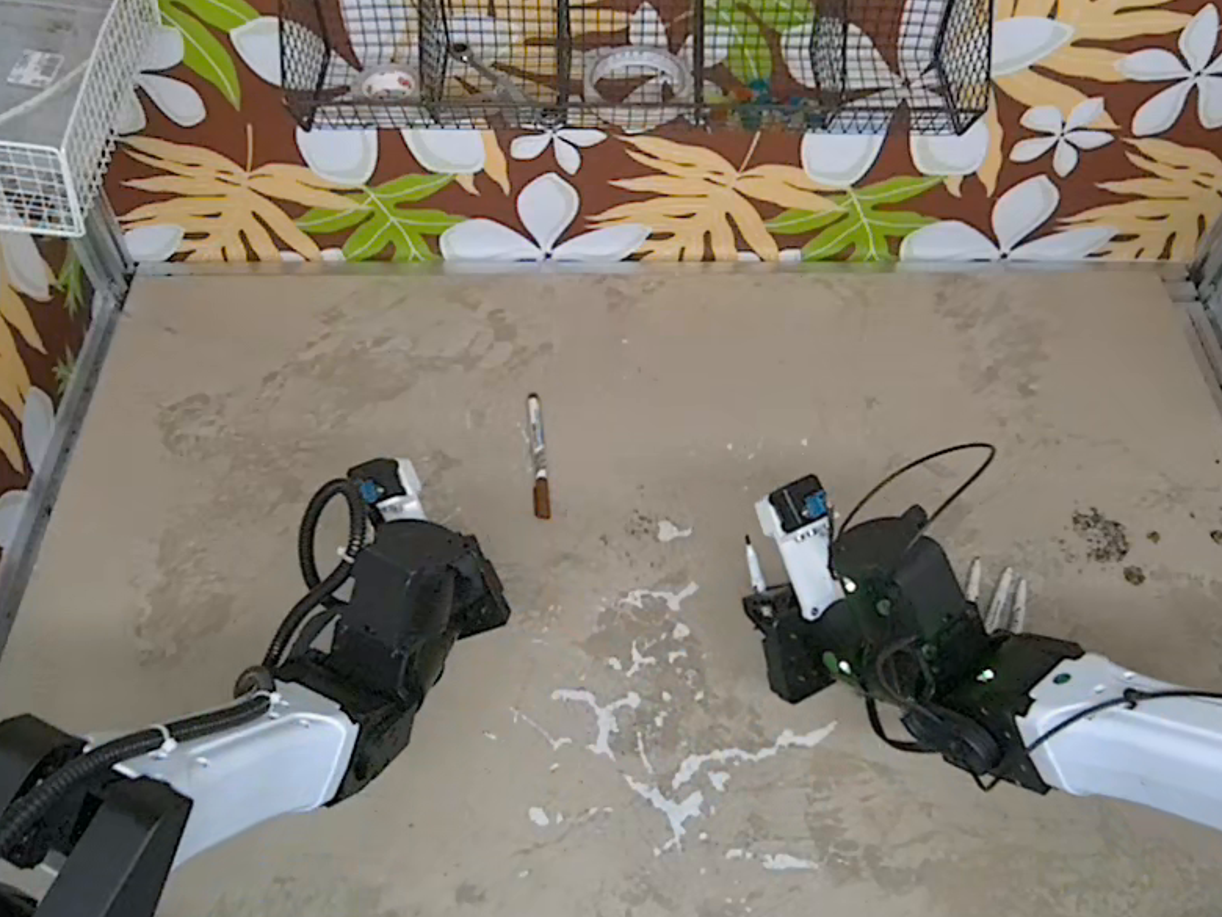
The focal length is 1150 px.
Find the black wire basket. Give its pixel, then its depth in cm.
(567, 0), 98.3 cm
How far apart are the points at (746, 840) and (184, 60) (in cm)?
83.6
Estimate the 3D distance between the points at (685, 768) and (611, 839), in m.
0.077
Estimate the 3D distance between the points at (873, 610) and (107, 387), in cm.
80.0
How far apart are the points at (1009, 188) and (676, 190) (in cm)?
34.5
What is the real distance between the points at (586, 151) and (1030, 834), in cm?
72.6
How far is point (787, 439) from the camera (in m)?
1.086
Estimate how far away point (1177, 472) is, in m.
1.069
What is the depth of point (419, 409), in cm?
111.4
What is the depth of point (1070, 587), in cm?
99.6
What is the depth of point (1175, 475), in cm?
106.4
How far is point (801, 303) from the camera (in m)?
1.215
